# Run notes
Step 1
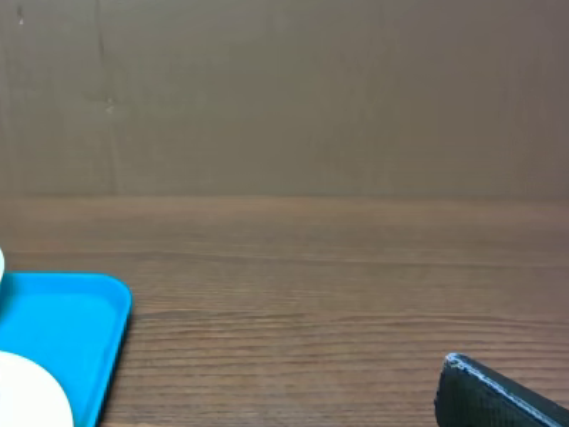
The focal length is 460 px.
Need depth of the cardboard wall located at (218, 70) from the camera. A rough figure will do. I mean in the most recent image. 56cm
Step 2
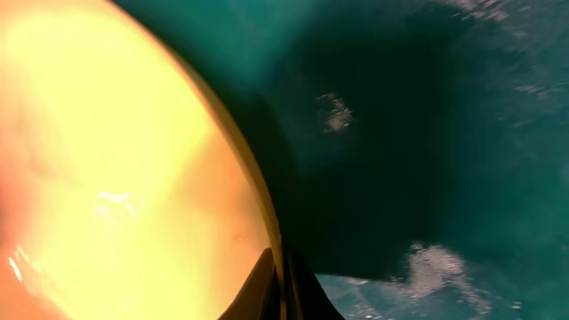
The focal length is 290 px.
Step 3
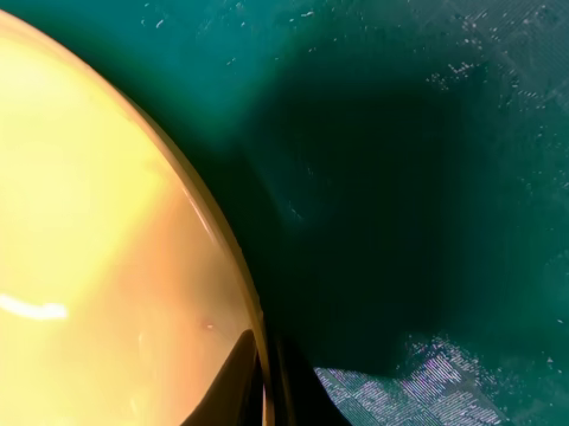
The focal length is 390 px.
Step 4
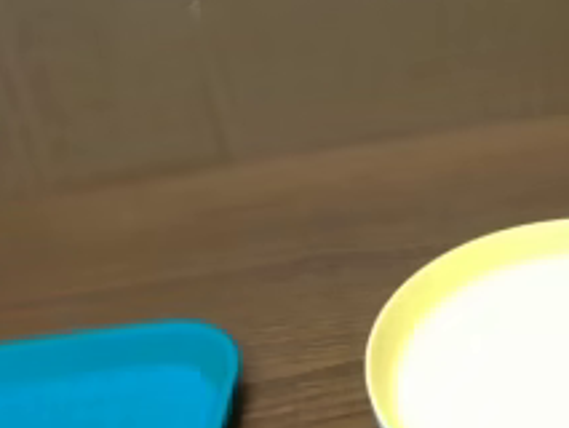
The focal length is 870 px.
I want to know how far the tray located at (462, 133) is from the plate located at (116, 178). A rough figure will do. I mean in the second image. 12cm
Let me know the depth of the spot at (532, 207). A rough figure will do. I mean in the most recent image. 50cm
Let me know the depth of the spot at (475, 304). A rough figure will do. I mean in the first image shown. 44cm
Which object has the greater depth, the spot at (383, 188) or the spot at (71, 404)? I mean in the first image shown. the spot at (383, 188)
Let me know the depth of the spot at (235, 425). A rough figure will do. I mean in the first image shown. 30cm
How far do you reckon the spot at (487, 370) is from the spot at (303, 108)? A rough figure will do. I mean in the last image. 32cm
